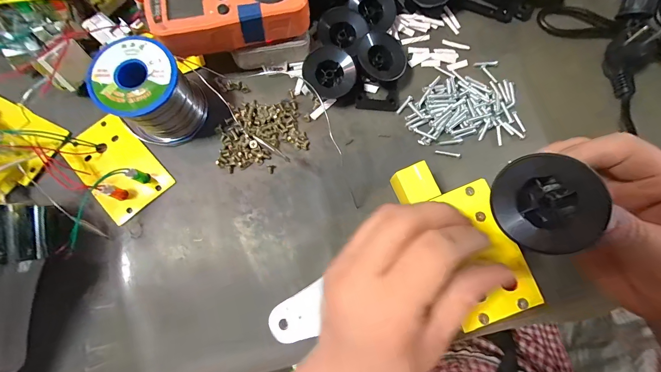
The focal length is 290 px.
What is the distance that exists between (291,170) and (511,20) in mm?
285

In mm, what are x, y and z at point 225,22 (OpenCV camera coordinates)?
(-83, -129, 230)

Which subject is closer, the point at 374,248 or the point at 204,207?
the point at 374,248

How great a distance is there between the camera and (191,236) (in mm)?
255

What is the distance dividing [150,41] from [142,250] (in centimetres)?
16.9

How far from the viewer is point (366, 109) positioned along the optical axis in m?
0.29

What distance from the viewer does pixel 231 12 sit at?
0.23 m

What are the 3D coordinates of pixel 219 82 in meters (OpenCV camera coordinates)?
(-0.108, -0.101, 0.285)

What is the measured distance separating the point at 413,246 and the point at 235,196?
0.596 feet

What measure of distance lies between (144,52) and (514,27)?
0.36m

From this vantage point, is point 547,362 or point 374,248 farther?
point 547,362

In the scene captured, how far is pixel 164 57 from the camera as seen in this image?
22.6 cm

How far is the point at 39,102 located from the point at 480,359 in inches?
19.98

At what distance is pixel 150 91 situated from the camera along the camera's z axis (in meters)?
0.22

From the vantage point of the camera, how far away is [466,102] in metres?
0.29

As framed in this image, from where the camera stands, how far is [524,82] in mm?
299

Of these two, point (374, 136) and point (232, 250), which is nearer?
point (232, 250)

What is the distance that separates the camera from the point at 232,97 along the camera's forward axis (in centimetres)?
28.6

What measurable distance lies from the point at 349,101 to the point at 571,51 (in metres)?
0.24

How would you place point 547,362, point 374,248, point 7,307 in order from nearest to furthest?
point 374,248, point 7,307, point 547,362

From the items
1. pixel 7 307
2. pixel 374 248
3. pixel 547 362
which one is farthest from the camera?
pixel 547 362

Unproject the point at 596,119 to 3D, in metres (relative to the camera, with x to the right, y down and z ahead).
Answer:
(0.269, -0.067, 0.296)

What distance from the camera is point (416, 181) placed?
23.3 cm
